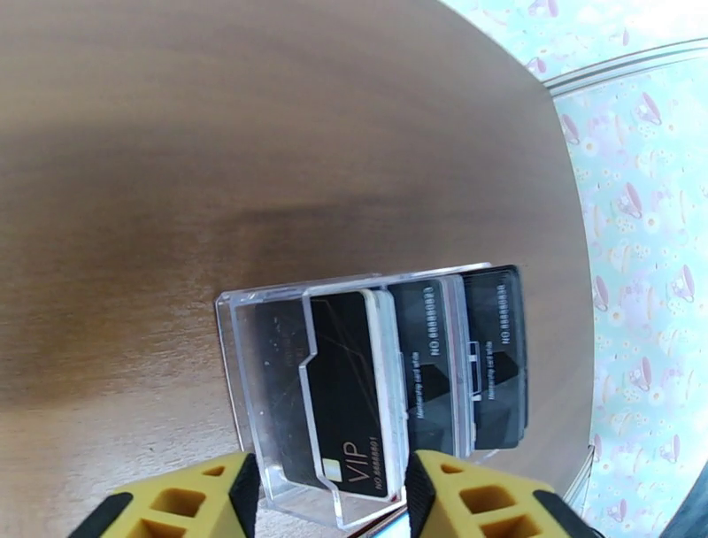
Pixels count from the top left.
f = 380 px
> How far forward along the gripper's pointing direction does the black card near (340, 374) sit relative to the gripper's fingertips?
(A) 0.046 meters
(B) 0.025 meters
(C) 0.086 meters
(A)
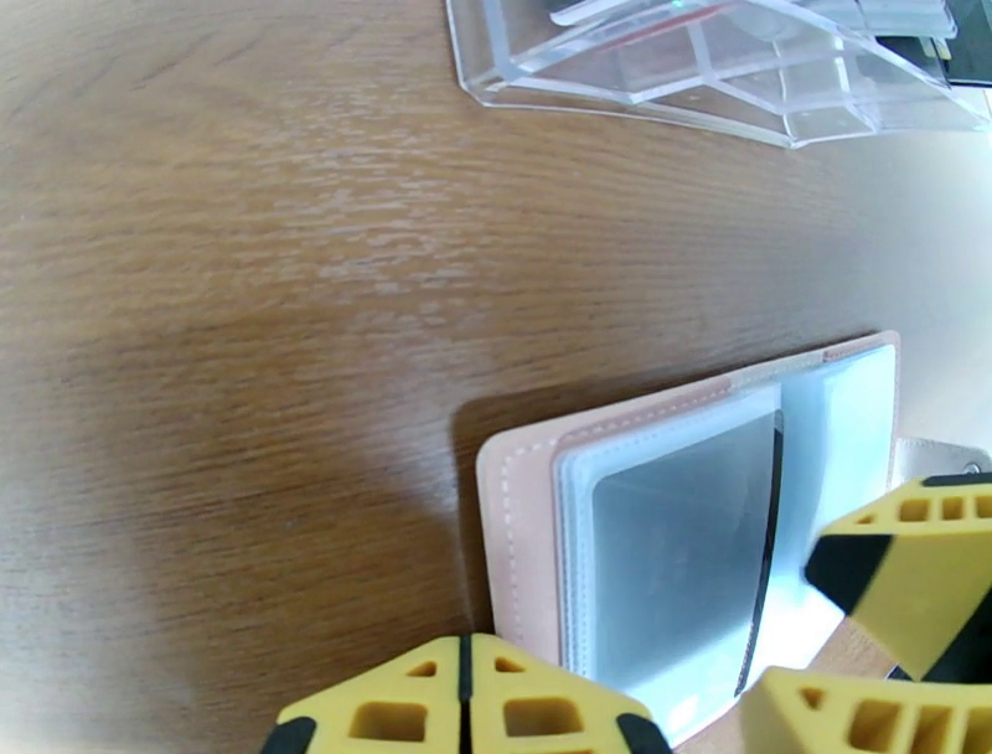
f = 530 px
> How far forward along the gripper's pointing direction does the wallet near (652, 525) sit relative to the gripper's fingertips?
0.014 meters
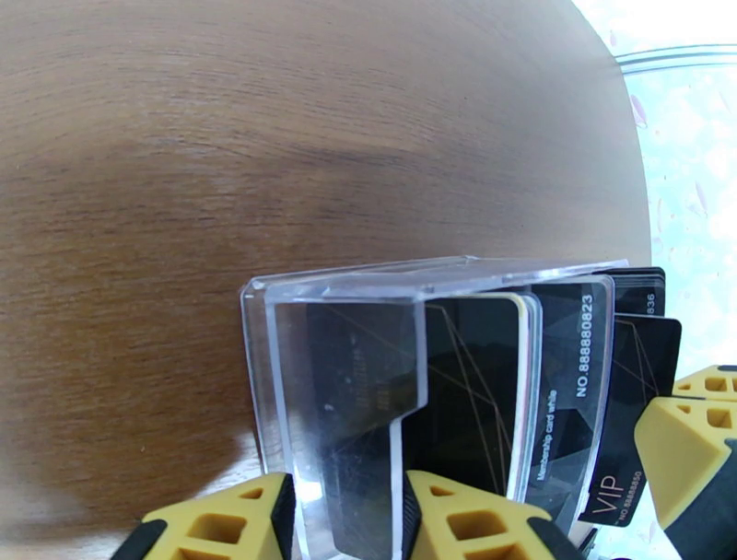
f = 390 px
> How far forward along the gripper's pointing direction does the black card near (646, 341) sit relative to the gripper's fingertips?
0.012 meters
